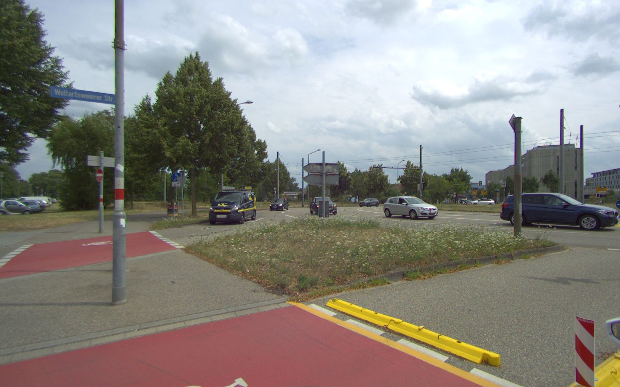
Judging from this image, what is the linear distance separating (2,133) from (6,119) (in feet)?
3.28

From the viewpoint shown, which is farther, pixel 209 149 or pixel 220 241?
pixel 209 149

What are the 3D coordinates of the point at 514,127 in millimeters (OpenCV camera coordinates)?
(6218, -2013, 9757)

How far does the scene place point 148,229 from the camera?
1480cm

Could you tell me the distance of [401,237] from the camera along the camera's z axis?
669 centimetres

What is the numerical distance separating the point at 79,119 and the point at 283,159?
128ft

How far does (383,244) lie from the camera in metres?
7.51

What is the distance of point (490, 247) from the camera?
730 cm

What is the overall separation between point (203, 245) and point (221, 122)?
590 inches

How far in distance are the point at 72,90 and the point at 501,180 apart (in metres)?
73.2

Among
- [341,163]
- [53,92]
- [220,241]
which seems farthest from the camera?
[341,163]

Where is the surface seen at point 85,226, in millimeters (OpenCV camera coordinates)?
(-11075, 1431, 15505)

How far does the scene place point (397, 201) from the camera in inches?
853

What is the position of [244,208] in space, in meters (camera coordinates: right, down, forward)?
(-4.24, 0.78, 19.76)

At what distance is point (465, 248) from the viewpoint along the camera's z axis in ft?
25.2

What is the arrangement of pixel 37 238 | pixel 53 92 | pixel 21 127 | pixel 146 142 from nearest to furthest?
pixel 53 92, pixel 37 238, pixel 21 127, pixel 146 142

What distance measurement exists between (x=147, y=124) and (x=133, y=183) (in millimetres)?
13693

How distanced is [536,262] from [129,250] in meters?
10.1

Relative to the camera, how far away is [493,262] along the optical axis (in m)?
6.97

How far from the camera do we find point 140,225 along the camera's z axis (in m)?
16.5

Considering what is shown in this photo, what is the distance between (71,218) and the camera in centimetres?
1918

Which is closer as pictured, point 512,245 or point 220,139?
point 512,245

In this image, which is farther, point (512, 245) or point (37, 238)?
point (37, 238)
